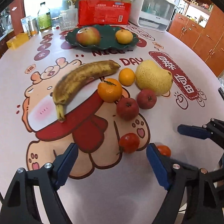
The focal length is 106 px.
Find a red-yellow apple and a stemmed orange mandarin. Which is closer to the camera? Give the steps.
Red-yellow apple: pixel (87, 36), depth ≈ 20.5 cm
Stemmed orange mandarin: pixel (110, 90), depth ≈ 15.3 cm
Comparison: 15.3 < 20.5
Closer: stemmed orange mandarin
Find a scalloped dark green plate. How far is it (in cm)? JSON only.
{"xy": [106, 44], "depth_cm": 26.4}
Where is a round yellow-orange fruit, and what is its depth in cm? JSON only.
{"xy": [123, 37], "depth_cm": 24.2}
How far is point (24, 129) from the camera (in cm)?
13.8
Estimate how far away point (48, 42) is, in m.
0.275
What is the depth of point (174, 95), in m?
0.210
